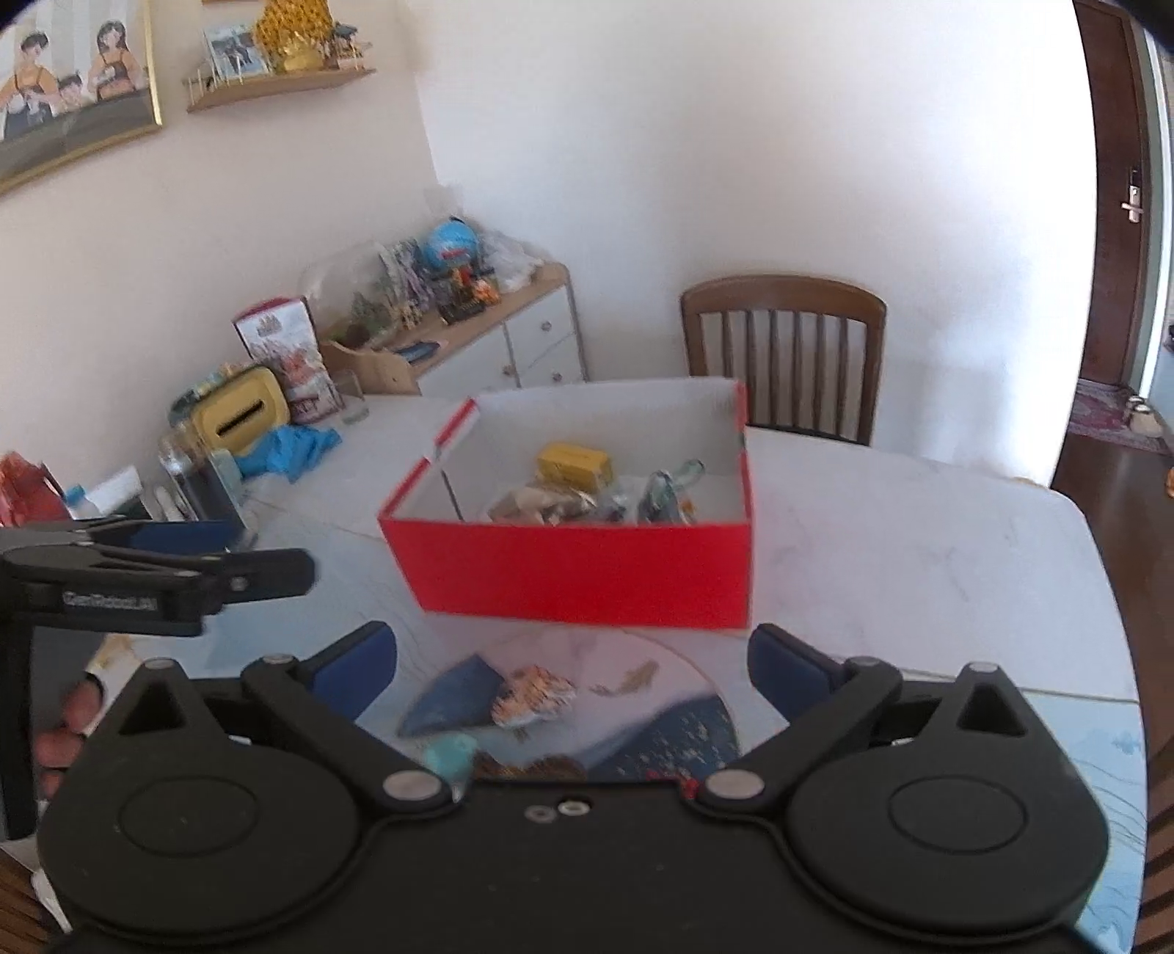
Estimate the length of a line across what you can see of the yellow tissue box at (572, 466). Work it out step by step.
Actual span ~ 7.9 cm
Edges: (537, 458), (613, 476)
Apparent span = sqrt((613 - 537)**2 + (476 - 458)**2) = 78 px
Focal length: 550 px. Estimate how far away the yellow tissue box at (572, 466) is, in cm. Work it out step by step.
Distance from the camera = focal length * actual span / apparent span = 550 * 7.9 / 78 = 55.7 cm
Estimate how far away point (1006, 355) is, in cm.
90.8
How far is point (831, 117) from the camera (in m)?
0.812
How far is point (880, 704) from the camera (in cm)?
7.2
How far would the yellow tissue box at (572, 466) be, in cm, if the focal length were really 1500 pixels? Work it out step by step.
Distance from the camera = focal length * actual span / apparent span = 1500 * 7.9 / 78 = 151.9 cm
